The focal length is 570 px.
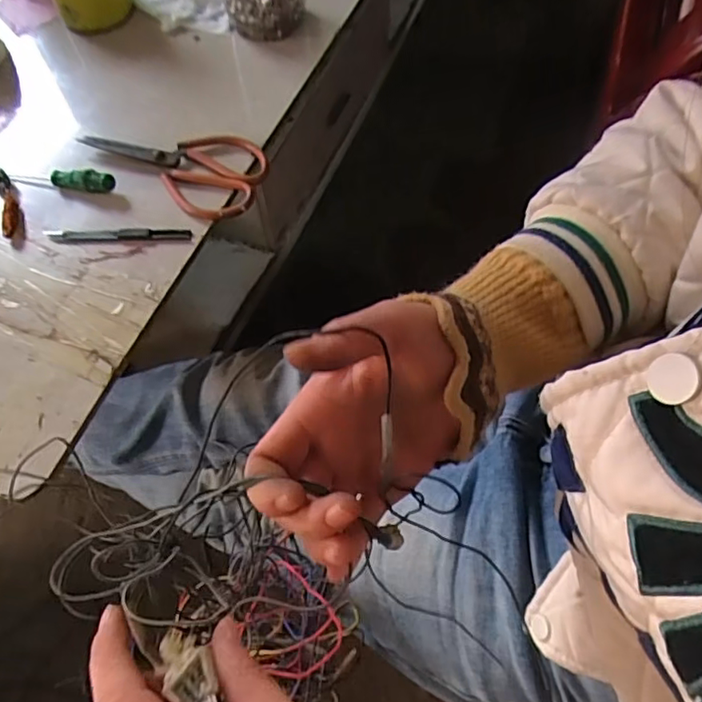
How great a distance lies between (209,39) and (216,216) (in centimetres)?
24.8

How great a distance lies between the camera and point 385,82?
49.13 inches

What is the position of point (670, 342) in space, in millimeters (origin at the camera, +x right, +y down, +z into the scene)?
(94, -2, 167)

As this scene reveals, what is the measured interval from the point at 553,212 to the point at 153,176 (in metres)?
0.415

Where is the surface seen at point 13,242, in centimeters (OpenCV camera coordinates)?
(-32.2, -10.3, 54.2)

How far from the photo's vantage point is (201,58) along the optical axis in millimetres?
653

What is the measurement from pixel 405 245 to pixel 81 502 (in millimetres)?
818

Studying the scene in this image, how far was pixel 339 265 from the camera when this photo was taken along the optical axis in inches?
46.81

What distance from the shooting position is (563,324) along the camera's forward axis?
0.299m

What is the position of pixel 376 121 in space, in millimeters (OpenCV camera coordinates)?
(57, -504, 1252)

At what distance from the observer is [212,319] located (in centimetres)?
89.3

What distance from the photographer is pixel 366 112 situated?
122.3 centimetres

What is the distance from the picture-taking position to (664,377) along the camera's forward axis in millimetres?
166

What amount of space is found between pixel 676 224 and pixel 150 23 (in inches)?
24.61

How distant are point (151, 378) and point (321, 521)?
1.641ft

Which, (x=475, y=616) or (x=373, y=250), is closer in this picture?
(x=475, y=616)

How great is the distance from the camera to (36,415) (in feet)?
1.558

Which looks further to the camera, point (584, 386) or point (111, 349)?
point (111, 349)

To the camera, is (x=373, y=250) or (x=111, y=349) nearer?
(x=111, y=349)

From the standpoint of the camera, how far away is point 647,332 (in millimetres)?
333

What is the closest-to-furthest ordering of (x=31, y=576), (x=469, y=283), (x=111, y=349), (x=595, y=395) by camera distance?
(x=595, y=395), (x=469, y=283), (x=111, y=349), (x=31, y=576)

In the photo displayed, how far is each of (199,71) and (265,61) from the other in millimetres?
75

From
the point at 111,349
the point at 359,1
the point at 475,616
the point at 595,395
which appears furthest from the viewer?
the point at 359,1
